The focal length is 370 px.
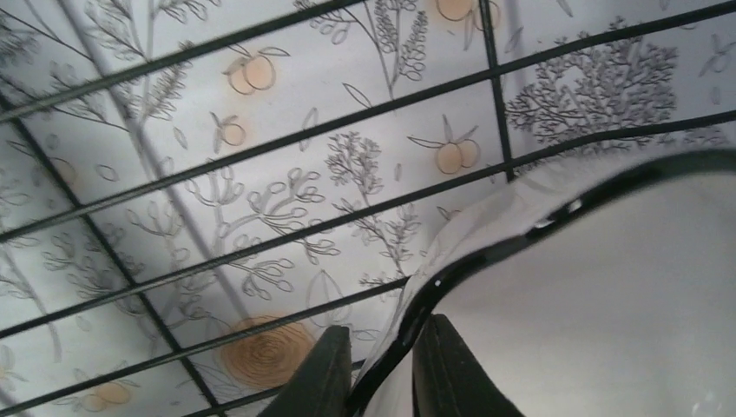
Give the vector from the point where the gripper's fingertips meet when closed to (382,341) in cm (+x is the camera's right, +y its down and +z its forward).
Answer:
(0.3, 1.9, 5.6)

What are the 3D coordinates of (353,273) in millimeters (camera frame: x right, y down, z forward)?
(-6, 23, 139)

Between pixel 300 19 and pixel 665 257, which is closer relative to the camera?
pixel 300 19

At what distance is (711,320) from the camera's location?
0.547ft

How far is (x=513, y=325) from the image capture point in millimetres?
155

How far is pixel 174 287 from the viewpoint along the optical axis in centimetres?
13.4

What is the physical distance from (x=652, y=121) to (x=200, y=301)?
0.568 feet

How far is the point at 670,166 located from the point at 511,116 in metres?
0.07

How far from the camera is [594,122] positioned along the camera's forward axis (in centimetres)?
12.5

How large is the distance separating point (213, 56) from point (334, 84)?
0.04 meters

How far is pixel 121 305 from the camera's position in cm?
13.5

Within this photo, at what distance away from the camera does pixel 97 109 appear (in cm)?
10.9

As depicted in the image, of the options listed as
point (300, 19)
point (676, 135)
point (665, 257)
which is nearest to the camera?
point (300, 19)

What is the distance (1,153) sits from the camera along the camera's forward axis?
0.11m

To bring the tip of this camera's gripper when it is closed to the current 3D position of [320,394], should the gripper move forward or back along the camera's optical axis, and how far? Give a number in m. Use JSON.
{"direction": "back", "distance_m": 0.036}

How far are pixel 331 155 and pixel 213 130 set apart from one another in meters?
0.04

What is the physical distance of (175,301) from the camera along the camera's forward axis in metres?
0.14

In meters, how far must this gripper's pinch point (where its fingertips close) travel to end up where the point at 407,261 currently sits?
0.05

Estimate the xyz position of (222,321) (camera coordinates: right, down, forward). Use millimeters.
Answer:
(-56, 42, 142)

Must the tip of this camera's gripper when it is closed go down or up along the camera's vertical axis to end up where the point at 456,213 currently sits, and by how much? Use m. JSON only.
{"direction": "up", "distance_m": 0.033}

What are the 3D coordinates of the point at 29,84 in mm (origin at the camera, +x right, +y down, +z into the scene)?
(-96, -36, 105)

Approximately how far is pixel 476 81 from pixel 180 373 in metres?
0.16

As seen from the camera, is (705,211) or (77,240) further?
(705,211)

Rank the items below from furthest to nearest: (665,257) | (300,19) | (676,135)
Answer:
(665,257)
(676,135)
(300,19)

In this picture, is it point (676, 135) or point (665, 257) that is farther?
point (665, 257)

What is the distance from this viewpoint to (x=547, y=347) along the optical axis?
0.16 m

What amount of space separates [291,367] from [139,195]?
88 mm
